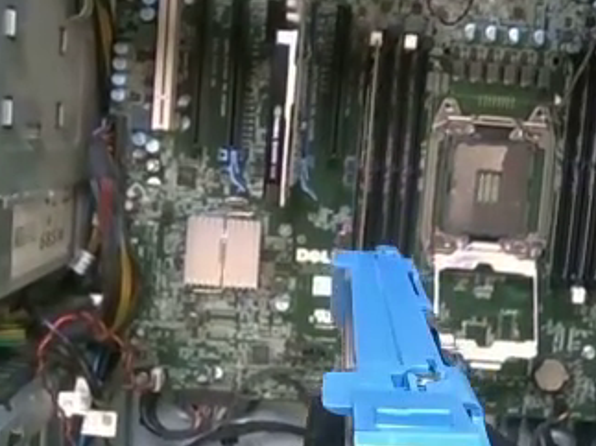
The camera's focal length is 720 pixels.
- How far would I have to move to get from the surface at column 161, row 349 to the motherboard seen at column 357, row 140 in a straight line? Tell me briefly.
- ~17.6 centimeters
- How far would I have to move to get from the surface at column 541, row 80 to the surface at column 262, row 275 in a straight line? Tell me briefly.
- ~20.5 centimeters
- How far would I have to move to get from the surface at column 512, row 30 to the surface at column 558, row 421 in a straight line? Tell me briefly.
- ~25.0 centimeters
